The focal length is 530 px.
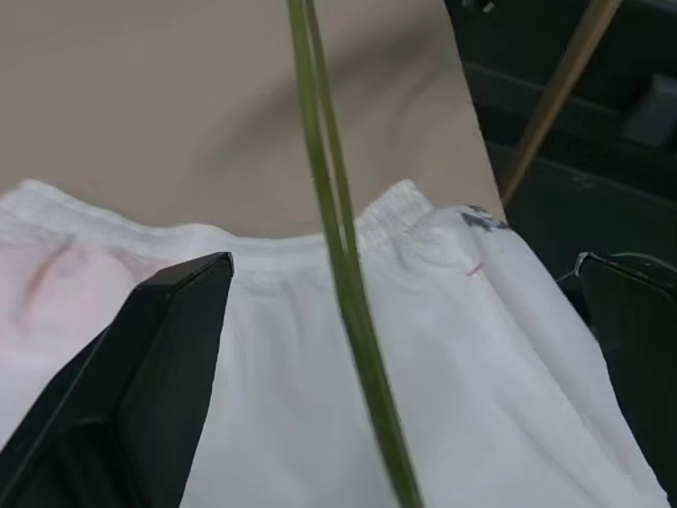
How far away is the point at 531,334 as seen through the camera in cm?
25.1

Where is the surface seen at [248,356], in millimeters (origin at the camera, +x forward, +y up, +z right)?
(240, -47, -41)

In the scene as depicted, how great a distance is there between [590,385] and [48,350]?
0.801 ft

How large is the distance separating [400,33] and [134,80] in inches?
8.81

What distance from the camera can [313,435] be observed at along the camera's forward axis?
0.22 m

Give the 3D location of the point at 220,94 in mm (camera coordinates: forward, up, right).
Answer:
(365, 112, -83)

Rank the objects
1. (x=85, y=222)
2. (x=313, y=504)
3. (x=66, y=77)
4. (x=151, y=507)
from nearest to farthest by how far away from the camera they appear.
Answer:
(x=151, y=507) < (x=313, y=504) < (x=85, y=222) < (x=66, y=77)

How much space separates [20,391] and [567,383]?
9.56 inches

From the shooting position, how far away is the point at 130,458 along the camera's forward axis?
0.06 m

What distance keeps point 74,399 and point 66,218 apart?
0.23 metres

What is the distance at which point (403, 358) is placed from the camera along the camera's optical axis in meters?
0.25

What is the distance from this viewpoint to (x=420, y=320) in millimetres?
257

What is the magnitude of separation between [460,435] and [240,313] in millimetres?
116

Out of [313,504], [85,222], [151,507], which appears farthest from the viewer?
[85,222]

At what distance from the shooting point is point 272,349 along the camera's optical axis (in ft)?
0.80

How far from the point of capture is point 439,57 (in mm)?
433

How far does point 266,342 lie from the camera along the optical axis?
24.5cm

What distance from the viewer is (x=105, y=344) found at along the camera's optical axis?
69 mm

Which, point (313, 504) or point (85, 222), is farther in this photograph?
point (85, 222)

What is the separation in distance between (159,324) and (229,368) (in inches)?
6.74

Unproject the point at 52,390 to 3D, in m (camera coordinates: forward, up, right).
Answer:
(0.064, -0.017, -0.035)

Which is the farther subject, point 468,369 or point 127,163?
point 127,163

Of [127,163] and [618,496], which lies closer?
[618,496]
